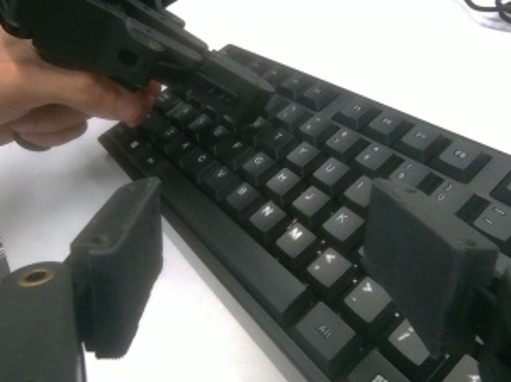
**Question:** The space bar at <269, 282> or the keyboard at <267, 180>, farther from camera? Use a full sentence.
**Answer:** Checking the space bar at <269, 282> against the keyboard at <267, 180>, the farther from the camera turns out to be the keyboard.

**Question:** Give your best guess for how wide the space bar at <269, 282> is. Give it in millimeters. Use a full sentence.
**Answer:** To grasp the space bar at <269, 282>, the gripper must open about 17 mm.

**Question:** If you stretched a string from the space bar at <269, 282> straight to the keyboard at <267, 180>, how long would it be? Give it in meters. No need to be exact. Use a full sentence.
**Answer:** Going straight from the space bar at <269, 282> to the keyboard at <267, 180> covers 0.06 m.

